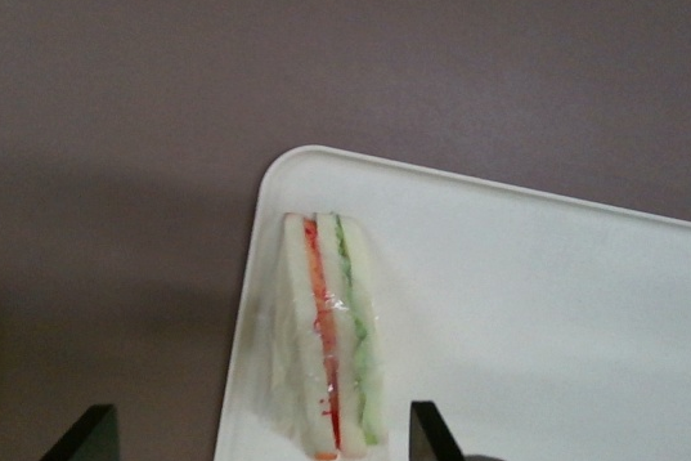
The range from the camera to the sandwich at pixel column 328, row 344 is 0.300 m.
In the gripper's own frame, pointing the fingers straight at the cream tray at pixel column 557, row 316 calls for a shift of 0.172 m to the right and 0.027 m down.
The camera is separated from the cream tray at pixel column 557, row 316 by 0.345 m.
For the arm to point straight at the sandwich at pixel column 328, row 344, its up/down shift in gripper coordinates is 0.030 m down.
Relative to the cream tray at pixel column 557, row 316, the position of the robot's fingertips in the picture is lower.
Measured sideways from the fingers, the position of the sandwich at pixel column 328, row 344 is 0.013 m to the right.
